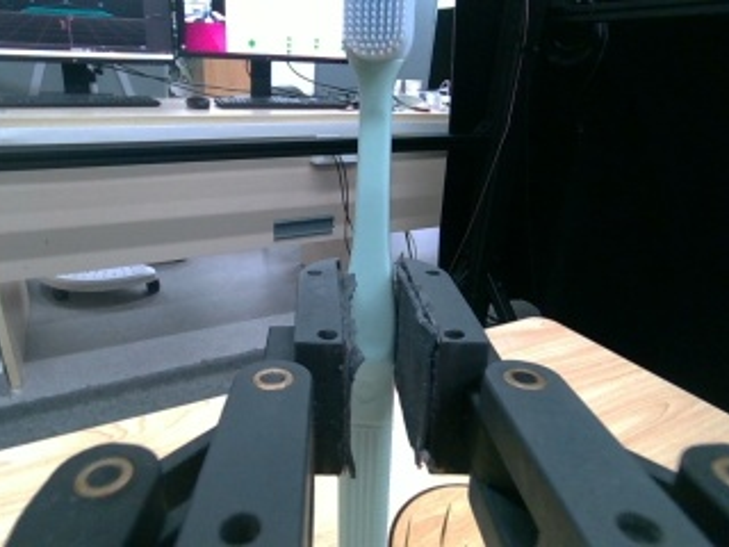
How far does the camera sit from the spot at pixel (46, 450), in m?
0.358 m, roughly.
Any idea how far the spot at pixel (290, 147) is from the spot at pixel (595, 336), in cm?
It comes to 97.7 cm.
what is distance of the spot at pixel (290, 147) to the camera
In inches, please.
About 44.2 in from the camera.
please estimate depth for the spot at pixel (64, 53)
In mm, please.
That's 1396 mm.
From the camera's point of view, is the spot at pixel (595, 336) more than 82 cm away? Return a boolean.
True
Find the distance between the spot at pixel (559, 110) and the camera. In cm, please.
Around 137.1 cm.
